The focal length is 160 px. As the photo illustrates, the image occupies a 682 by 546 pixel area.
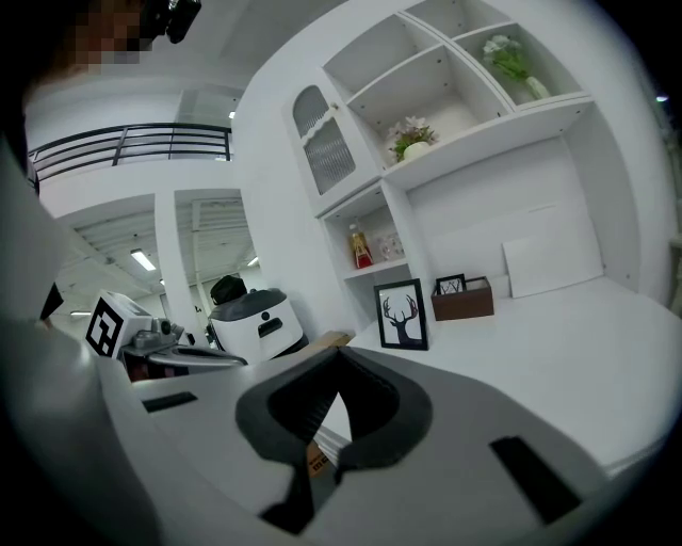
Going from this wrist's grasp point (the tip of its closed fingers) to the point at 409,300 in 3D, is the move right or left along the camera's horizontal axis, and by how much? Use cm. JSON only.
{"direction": "right", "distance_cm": 20.1}

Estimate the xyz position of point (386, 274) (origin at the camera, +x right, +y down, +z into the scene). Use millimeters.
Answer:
(212, 28, 758)

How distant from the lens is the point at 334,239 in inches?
24.55

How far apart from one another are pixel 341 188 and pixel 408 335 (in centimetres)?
50.7

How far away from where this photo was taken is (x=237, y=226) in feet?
9.30

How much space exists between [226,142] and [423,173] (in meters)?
2.84

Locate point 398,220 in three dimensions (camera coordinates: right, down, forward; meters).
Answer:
(0.160, -0.139, 0.437)

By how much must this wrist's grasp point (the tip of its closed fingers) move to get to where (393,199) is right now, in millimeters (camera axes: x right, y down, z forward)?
(159, -255, 334)

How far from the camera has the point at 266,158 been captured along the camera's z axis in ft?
3.97

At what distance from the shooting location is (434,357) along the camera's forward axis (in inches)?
13.67

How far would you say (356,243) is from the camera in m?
0.65

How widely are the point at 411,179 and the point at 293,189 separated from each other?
851mm

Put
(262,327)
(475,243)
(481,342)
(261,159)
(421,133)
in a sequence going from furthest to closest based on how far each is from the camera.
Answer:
(261,159), (262,327), (475,243), (421,133), (481,342)

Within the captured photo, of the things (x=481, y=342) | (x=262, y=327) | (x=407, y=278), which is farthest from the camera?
(x=262, y=327)

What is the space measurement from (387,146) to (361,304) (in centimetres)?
66.0

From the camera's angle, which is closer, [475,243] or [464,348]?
[464,348]

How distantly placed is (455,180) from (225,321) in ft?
4.31

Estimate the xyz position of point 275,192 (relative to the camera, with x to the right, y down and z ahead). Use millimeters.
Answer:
(-553, -634, 1212)

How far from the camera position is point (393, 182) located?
48.5 centimetres

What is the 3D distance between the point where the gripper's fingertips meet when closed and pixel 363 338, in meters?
0.53

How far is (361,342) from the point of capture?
0.56 meters

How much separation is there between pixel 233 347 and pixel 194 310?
749 mm

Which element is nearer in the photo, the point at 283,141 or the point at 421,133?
the point at 421,133

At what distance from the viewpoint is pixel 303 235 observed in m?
1.08

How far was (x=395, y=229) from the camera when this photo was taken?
66.9 cm

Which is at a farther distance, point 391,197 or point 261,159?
point 261,159

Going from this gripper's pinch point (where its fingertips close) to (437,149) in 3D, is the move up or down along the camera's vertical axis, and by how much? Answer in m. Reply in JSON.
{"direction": "up", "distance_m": 0.358}
